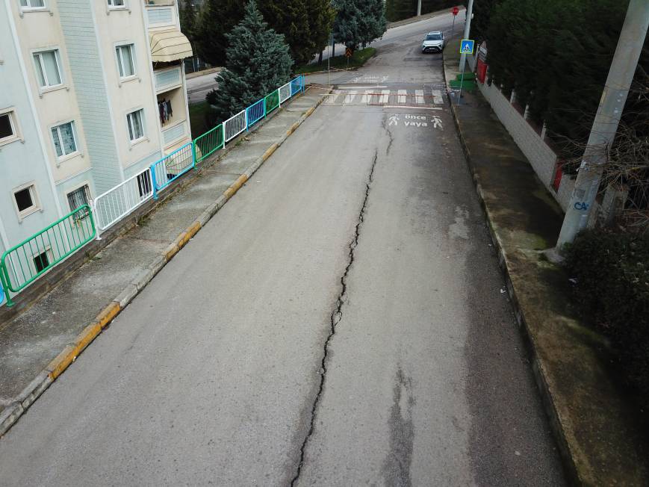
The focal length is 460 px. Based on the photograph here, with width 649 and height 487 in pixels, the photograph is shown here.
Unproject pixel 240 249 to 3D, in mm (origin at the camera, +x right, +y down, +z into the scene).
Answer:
(-1789, 135, 9939)

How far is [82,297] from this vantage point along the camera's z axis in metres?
8.01

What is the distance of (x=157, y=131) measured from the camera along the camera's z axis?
68.0 feet

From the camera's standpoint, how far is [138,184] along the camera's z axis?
11785 mm

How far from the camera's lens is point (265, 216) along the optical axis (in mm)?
11478

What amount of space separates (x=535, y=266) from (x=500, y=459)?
14.6 feet

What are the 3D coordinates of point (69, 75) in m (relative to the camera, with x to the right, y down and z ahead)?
(-9.02, -5.95, 16.43)

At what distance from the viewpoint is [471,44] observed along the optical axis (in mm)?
22260

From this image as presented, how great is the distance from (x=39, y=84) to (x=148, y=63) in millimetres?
5140

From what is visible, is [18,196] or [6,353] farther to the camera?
[18,196]

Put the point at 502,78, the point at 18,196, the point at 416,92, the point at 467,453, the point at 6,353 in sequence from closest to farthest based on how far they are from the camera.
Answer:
the point at 467,453, the point at 6,353, the point at 18,196, the point at 502,78, the point at 416,92

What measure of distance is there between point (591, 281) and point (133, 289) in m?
7.73

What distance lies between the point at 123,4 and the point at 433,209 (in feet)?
47.4

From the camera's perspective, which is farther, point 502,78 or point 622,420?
point 502,78

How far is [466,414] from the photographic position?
19.6ft

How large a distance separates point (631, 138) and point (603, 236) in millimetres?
1711

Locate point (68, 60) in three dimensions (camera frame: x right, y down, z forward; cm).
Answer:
(-897, -642, 1629)

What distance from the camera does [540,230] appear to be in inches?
401

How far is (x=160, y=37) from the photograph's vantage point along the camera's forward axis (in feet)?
65.9

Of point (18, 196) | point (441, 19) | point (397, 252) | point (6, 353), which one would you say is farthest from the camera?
point (441, 19)

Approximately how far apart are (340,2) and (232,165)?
29272mm

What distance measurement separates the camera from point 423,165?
14966 millimetres

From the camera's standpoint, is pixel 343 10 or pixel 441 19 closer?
pixel 343 10
